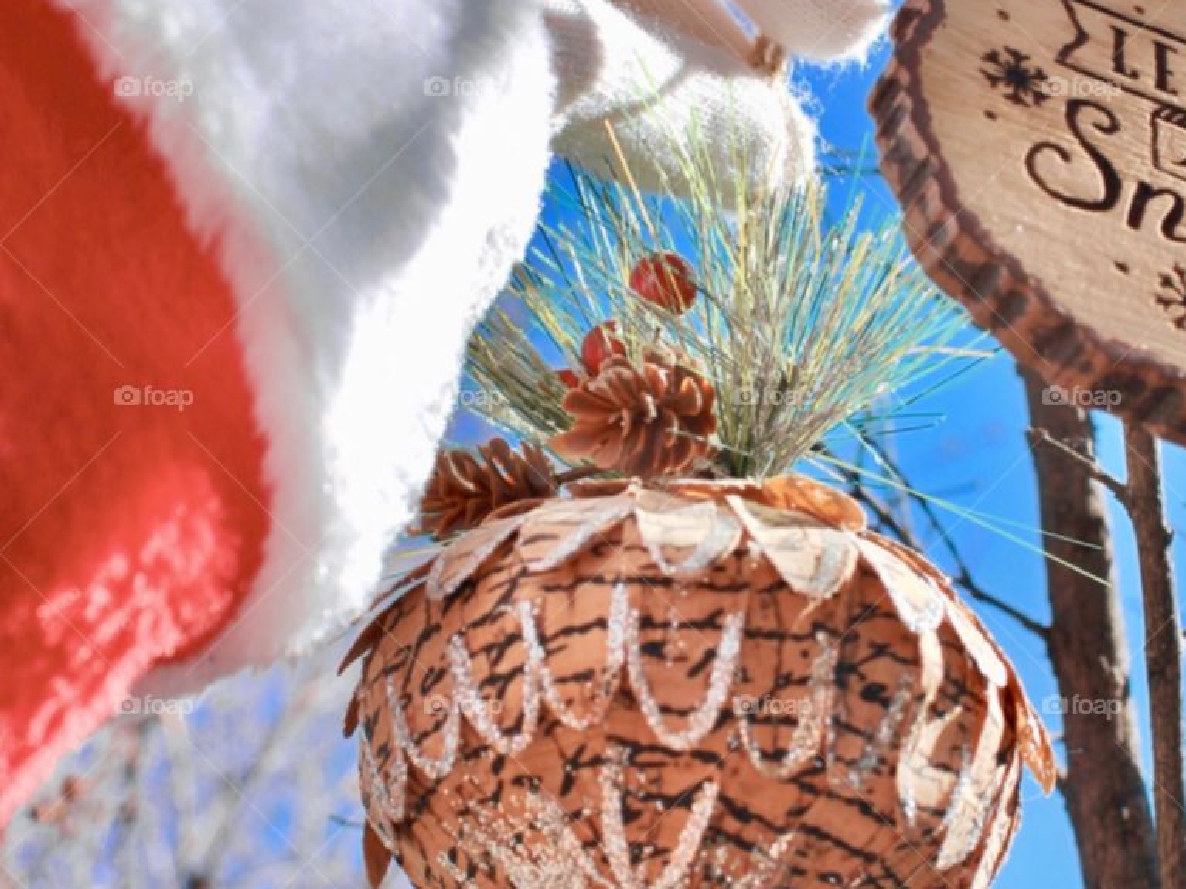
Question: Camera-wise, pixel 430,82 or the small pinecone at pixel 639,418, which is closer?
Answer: pixel 430,82

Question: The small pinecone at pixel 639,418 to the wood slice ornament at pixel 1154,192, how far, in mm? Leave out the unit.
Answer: 91

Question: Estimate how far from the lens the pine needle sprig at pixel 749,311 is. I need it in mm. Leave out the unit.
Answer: 430

